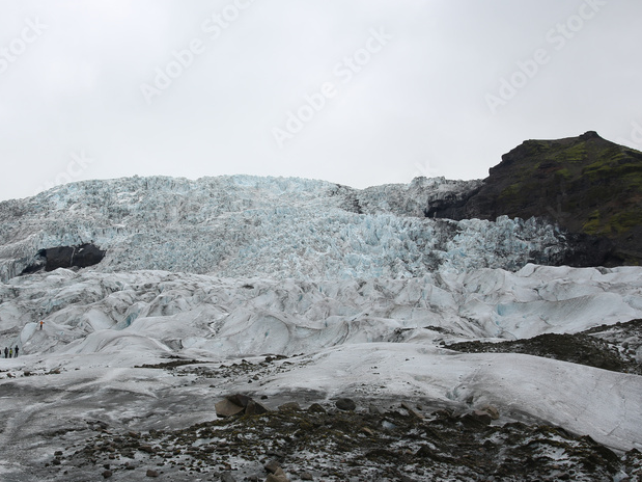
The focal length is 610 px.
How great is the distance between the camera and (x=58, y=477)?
400 inches

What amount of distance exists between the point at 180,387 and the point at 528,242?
57.4 metres

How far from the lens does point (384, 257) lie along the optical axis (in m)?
64.1

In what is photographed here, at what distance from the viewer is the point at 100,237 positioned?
2765 inches

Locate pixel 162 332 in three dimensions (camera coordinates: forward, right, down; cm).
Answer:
(3352, -895, 518)

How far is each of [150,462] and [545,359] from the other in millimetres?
11766

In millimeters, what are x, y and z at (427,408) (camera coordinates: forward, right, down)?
(15130, 2566, 4095)

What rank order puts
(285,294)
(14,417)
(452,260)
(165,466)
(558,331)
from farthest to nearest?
(452,260) > (285,294) > (558,331) > (14,417) > (165,466)

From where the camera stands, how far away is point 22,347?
36.2 meters

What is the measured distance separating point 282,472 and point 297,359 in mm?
13435

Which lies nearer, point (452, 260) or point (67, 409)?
point (67, 409)

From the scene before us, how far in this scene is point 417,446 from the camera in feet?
40.2

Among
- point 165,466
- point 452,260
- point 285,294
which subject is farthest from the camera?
point 452,260

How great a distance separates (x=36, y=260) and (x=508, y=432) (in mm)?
66825

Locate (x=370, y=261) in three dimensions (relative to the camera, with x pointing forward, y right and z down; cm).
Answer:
(6244, 489, 209)

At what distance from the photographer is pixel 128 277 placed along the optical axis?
1975 inches

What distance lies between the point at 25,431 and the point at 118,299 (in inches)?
1194

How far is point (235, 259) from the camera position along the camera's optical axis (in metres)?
63.5

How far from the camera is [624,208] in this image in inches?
3080

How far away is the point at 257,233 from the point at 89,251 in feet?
65.8

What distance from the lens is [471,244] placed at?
66.0 metres

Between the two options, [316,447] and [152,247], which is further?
[152,247]
